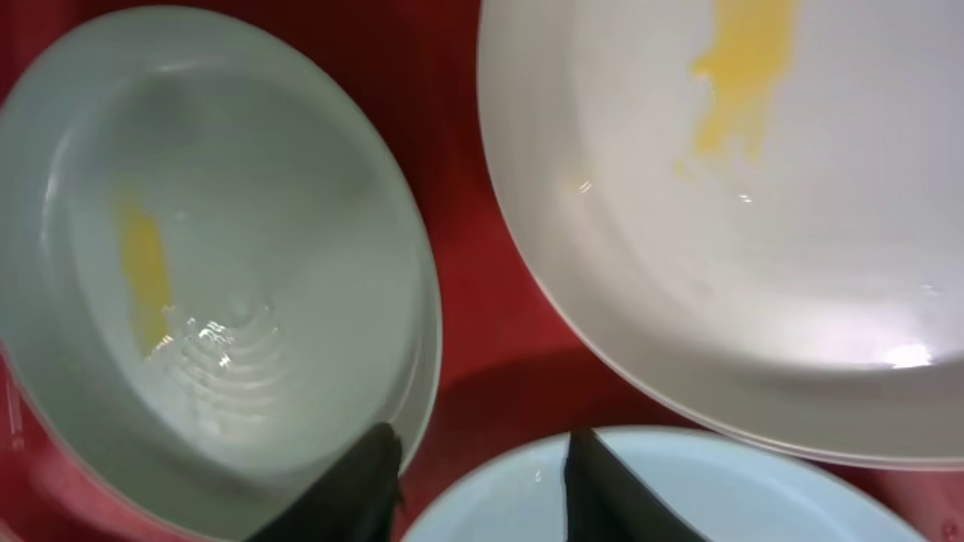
[request] Along the gripper's axis, how far is the white plate at <747, 494> ahead of the jaws?
[A] 0.07 m
[B] 0.03 m
[reply] [B]
[request] For alignment with the white plate at <747, 494>, what lateral step should the arm take?
[A] 0.08 m to the right
[B] 0.08 m to the left
[reply] [A]
[request] In the end effector's frame, what's the up/down move from the current aim to the white plate at <747, 494>?
[A] 0.05 m up
[B] 0.05 m down
[reply] [B]
